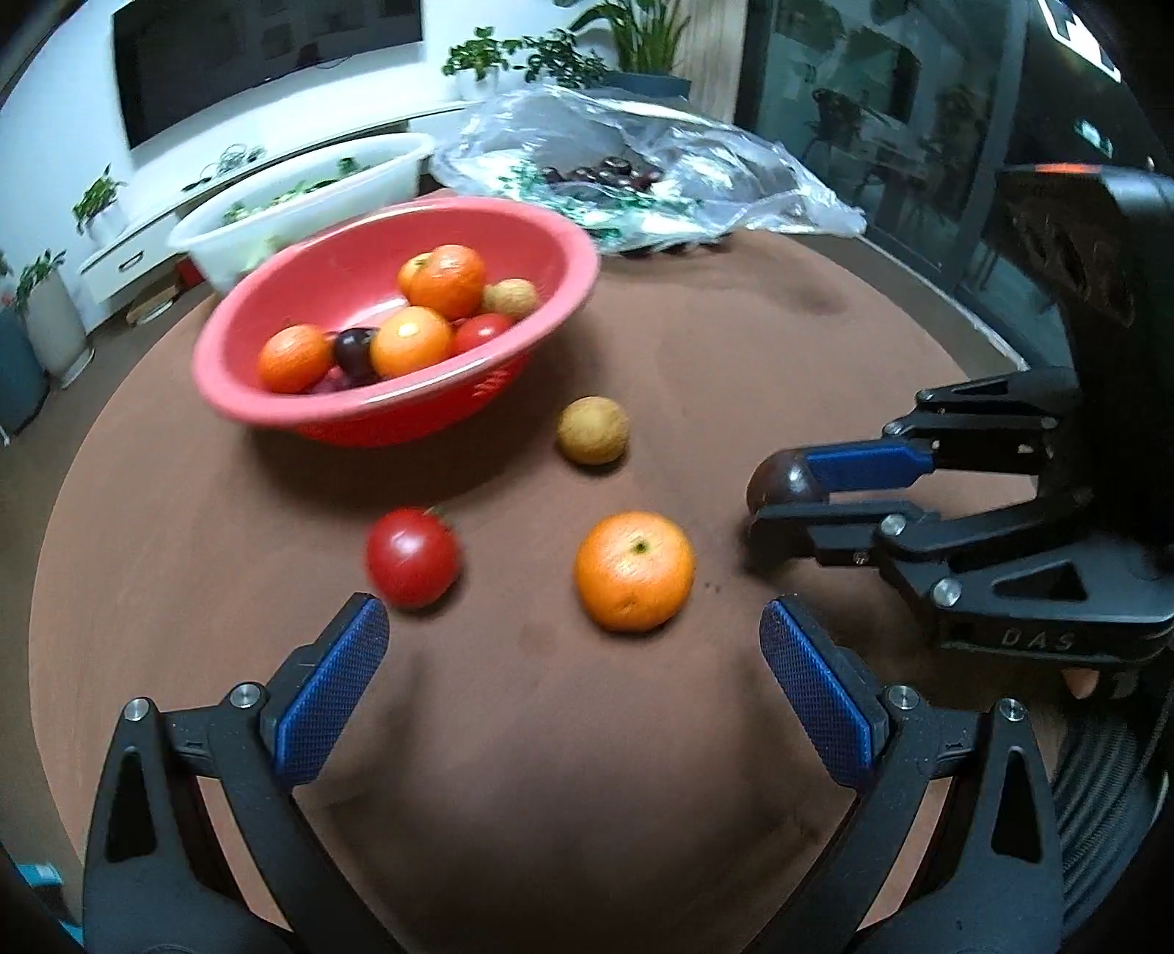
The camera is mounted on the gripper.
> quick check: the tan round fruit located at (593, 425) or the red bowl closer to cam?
The tan round fruit
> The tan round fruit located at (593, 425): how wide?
0.028 metres
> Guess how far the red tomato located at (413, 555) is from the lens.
0.133 metres
